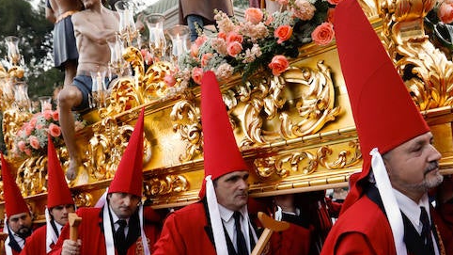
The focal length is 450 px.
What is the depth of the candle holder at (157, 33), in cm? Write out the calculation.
Edges: (155, 14), (160, 59)
Actual size ≈ 37.5 cm
Size in pixels = √((160 - 155)² + (59 - 14)²) = 45 px
Depth = focal length × actual size / size in pixels = 450 × 37.5 / 45 = 375.0 cm
